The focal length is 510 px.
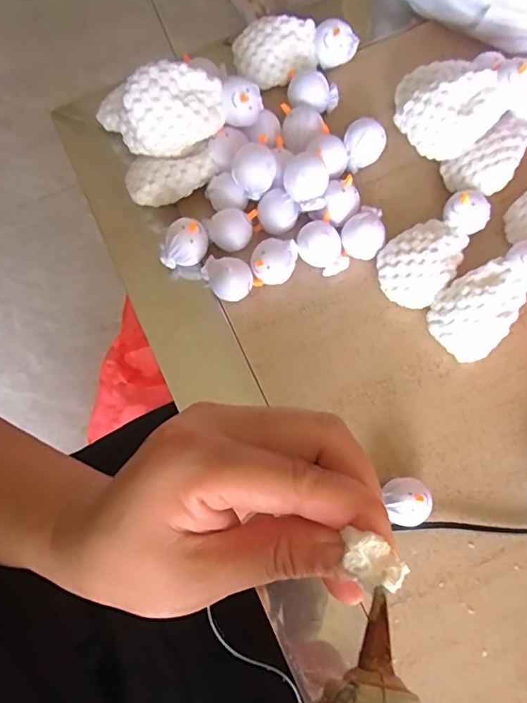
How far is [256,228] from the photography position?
322 millimetres

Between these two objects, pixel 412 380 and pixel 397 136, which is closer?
pixel 412 380

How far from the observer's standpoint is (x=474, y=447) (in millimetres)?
288

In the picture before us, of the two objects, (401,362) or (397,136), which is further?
(397,136)

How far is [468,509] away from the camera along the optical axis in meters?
0.277

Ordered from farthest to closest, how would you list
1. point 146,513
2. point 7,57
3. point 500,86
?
point 7,57 > point 500,86 > point 146,513

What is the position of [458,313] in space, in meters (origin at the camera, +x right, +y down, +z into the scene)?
(0.109, -0.020, 0.289)

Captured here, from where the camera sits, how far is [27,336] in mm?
1042

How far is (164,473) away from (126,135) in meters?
0.226

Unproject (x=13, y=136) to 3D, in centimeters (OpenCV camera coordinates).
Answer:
(-56.1, -47.6, 120.1)

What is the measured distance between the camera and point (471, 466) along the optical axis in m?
0.285

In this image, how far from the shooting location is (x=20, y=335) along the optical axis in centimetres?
104.1

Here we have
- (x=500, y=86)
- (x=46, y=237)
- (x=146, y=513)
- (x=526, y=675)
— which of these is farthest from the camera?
(x=46, y=237)

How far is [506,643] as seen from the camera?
0.845 feet

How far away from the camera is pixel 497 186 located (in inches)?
12.20

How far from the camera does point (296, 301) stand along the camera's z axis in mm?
315

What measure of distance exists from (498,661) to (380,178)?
0.950 feet

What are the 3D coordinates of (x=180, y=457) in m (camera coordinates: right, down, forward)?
(-0.025, 0.033, 0.154)

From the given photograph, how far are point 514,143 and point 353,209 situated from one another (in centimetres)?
10.0

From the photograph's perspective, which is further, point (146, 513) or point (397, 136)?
point (397, 136)

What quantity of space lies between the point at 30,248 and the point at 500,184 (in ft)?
3.384

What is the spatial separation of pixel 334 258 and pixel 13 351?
3.015 ft

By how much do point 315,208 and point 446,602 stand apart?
9.14 inches
